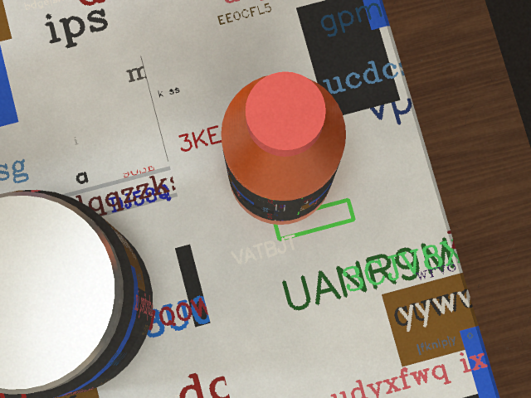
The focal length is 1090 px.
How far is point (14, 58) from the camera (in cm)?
55.3
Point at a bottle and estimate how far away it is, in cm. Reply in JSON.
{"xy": [282, 147], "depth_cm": 40.4}
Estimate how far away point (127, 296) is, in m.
0.45
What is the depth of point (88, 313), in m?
0.43
